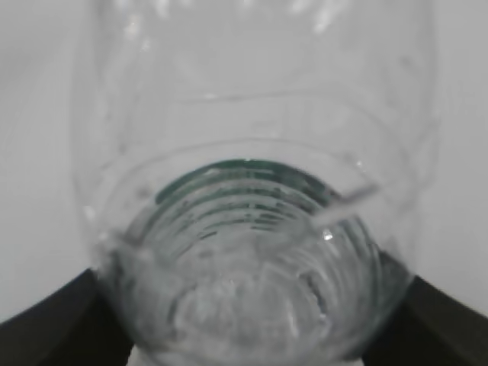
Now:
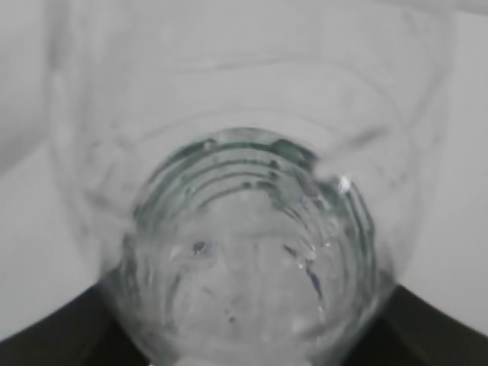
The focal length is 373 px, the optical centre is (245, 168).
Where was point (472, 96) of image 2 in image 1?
[362, 30]
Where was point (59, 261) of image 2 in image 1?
out of view
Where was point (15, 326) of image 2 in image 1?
out of view
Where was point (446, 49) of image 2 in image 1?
out of view
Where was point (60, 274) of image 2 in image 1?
out of view
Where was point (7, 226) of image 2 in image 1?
out of view
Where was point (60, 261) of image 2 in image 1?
out of view
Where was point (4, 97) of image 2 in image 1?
out of view
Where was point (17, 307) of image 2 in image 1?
out of view
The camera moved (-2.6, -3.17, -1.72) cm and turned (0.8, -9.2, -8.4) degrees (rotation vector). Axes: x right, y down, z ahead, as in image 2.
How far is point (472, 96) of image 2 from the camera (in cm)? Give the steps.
In image 1: (362, 30)
Lens distortion: small
Without the rotation = (362, 30) rotated by (-0.8, 9.2, 8.4) degrees = (451, 51)
Parallax in y = 51 - 96 = -45 px
Pixels from centre = 51 - 168 = -117 px
Depth = (focal length · move down - pixels from centre · move ahead) / parallax = (373 · (-3.17) - (-117) · (-1.72)) / (-45) = (-1182.41 - 201.24) / (-45) = -1383.65 / (-45) = 30.7 cm
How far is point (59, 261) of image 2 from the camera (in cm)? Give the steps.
In image 1: out of view, so can't triangulate
Estimated depth ≈ 21.8 cm
